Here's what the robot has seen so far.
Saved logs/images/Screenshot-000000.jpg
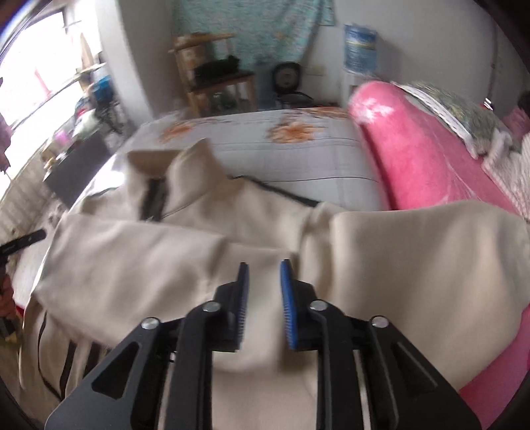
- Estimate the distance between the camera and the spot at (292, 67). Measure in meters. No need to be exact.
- about 1.17 meters
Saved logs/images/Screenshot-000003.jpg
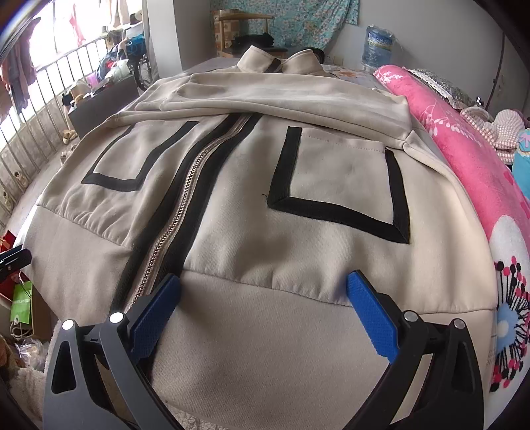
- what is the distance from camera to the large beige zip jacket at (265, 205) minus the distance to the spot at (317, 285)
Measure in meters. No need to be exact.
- about 0.03 meters
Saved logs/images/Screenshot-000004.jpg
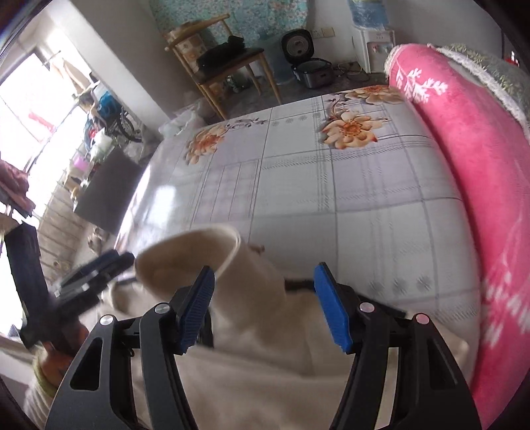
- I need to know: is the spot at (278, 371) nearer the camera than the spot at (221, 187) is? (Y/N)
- Y
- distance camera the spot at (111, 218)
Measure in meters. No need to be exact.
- about 1.20 meters
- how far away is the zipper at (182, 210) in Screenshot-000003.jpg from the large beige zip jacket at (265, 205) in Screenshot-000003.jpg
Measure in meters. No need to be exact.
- about 0.06 meters
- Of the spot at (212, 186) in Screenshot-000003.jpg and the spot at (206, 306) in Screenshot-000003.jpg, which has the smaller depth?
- the spot at (206, 306) in Screenshot-000003.jpg
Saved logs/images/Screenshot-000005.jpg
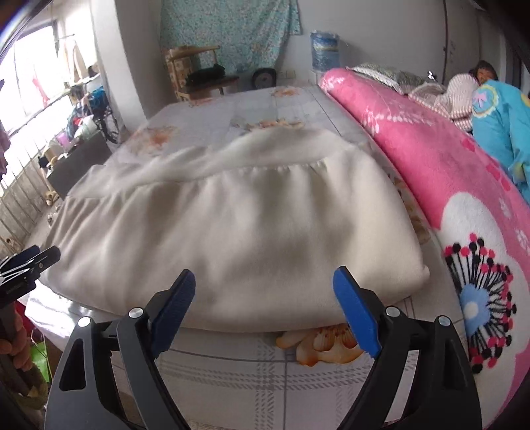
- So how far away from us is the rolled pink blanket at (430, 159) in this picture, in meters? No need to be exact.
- about 0.20 meters
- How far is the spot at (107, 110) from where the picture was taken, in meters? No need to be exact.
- about 1.40 meters
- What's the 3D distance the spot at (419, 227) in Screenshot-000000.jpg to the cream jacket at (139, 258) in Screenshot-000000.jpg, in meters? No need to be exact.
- about 0.27 meters
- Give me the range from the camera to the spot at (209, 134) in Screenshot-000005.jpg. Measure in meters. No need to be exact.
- about 0.38 meters
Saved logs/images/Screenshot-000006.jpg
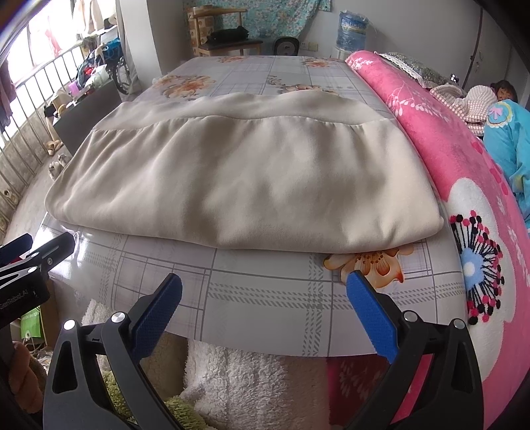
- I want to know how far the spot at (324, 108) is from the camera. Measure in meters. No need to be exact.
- about 0.24 meters
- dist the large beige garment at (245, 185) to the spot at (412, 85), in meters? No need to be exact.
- about 0.61 meters
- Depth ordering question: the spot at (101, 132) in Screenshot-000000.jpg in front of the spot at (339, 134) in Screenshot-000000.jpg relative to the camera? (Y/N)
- N
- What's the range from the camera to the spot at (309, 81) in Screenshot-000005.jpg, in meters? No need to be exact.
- about 1.64 meters
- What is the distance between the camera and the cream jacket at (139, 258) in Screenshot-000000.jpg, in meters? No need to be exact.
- about 0.19 meters
